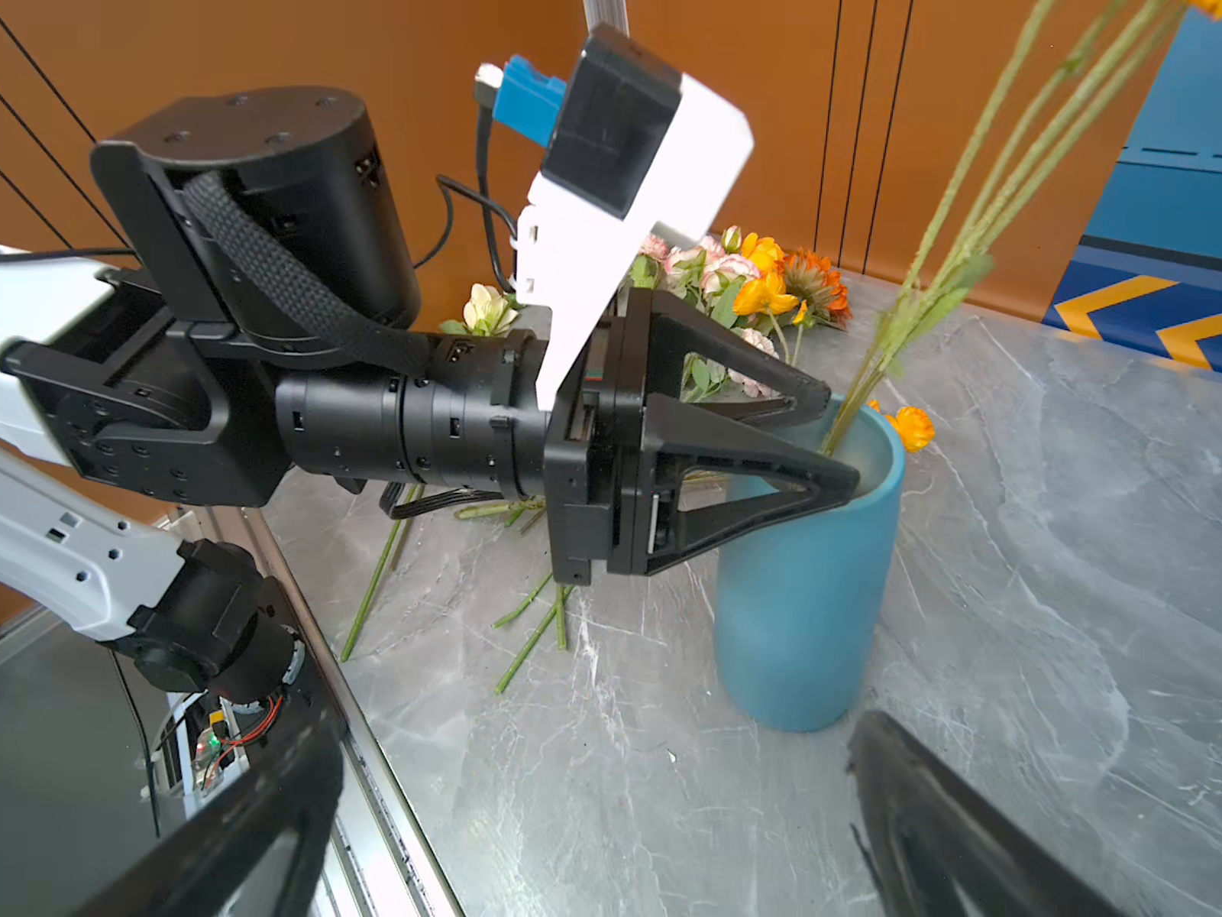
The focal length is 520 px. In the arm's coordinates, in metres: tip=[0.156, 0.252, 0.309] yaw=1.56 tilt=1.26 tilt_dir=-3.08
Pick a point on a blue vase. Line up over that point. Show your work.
Blue vase: at (800, 575)
Going straight down, the gripper lands at: (701, 907)
Offset right in the image ≈ 0.072 m
Offset up in the image ≈ 0.094 m
Image right, in the arm's axes = (cos(yaw), sin(yaw)) = (cos(1.56), sin(1.56)) = (0.011, 1.000)
Image up, in the arm's axes = (-sin(yaw), cos(yaw)) = (-1.000, 0.011)
Move = offset right × image right + offset up × image up = 0.072 × (0.011, 1.000) + 0.094 × (-1.000, 0.011) = (-0.093, 0.073) m
Goal = tip + move = (0.156, 0.252) + (-0.093, 0.073) = (0.063, 0.325) m
Distance to move = √((-0.093)² + 0.073²) = 0.118 m
Lined up before the move (within 0.02 m)? 0.118 ≥ 0.02, so no
